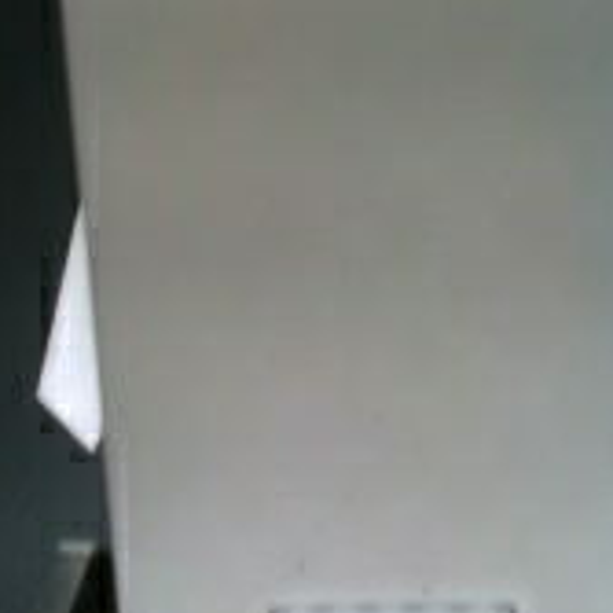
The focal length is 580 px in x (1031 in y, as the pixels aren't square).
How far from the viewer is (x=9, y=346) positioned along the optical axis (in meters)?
0.285

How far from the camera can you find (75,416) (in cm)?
28.8

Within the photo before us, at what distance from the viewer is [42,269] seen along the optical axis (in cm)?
27.1

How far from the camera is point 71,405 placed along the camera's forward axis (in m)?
0.287

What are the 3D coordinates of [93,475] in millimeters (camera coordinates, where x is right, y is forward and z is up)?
(-105, 296, -47)

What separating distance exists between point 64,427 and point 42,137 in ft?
0.271

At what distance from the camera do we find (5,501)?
31.0 cm

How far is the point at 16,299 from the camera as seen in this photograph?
278mm

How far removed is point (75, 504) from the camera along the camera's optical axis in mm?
303

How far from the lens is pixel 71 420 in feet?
0.950

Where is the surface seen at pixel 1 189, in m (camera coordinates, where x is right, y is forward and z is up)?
(-0.134, 0.264, 0.029)

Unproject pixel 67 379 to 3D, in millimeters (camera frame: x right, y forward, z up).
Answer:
(-113, 283, -19)

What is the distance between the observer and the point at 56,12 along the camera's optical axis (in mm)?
239
